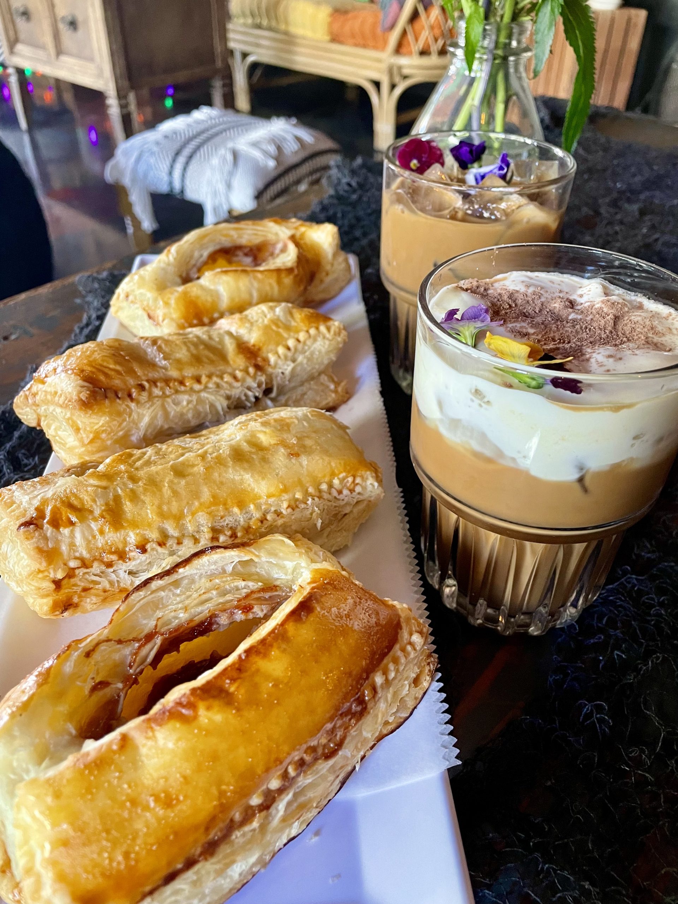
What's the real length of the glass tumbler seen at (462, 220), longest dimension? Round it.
Maybe 4 in.
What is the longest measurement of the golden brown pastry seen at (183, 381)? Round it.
Best guess, 5 in.
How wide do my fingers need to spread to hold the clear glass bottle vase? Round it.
Around 3 in, I'd say.
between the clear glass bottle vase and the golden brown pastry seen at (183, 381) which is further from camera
The clear glass bottle vase sits farther back.
